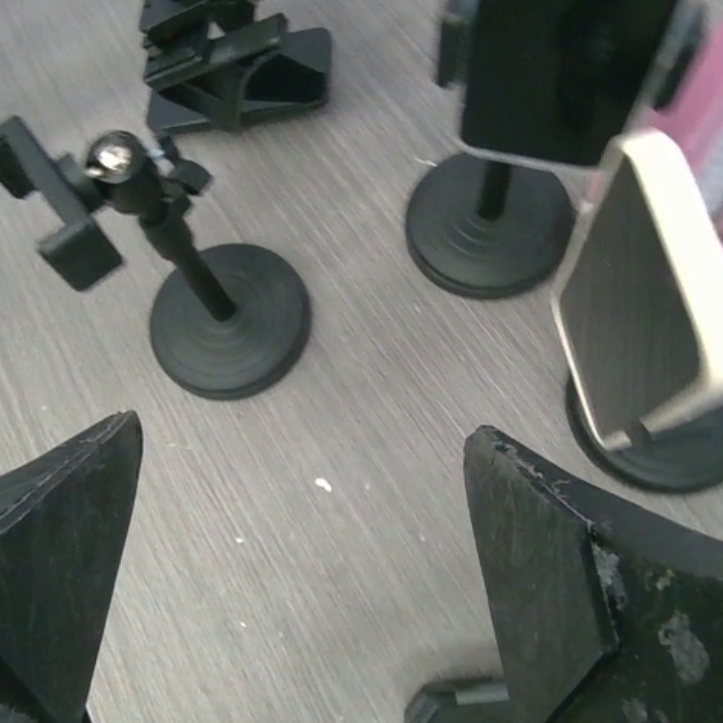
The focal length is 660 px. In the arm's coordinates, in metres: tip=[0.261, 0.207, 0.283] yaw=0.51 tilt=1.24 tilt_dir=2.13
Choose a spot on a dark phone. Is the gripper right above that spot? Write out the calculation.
Dark phone: at (563, 42)
Where the gripper would land: (366, 541)
Gap right in the image ≈ 0.089 m
Gap up in the image ≈ 0.159 m
Image right, in the arm's axes = (cos(yaw), sin(yaw)) = (cos(0.51), sin(0.51)) = (0.873, 0.488)
Image up, in the arm's axes = (-sin(yaw), cos(yaw)) = (-0.488, 0.873)
Move = gap right * image right + gap up * image up = 0.089 * (0.873, 0.488) + 0.159 * (-0.488, 0.873) = (0.000, 0.182) m
Goal = tip + move = (0.261, 0.207) + (0.000, 0.182) = (0.261, 0.389) m
Distance to move = sqrt(0.000^2 + 0.182^2) = 0.182 m
Lined up (within 0.02 m)? 0.182 >= 0.02, so no
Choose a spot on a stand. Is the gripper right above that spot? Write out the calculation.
Stand: at (239, 80)
Where the gripper would land: (366, 541)
Gap right in the image ≈ -0.072 m
Gap up in the image ≈ 0.285 m
Image right, in the arm's axes = (cos(yaw), sin(yaw)) = (cos(0.51), sin(0.51)) = (0.873, 0.488)
Image up, in the arm's axes = (-sin(yaw), cos(yaw)) = (-0.488, 0.873)
Move = gap right * image right + gap up * image up = -0.072 * (0.873, 0.488) + 0.285 * (-0.488, 0.873) = (-0.202, 0.214) m
Goal = tip + move = (0.261, 0.207) + (-0.202, 0.214) = (0.059, 0.421) m
Distance to move = sqrt((-0.202)^2 + 0.214^2) = 0.294 m
Lined up (within 0.02 m)? 0.294 >= 0.02, so no
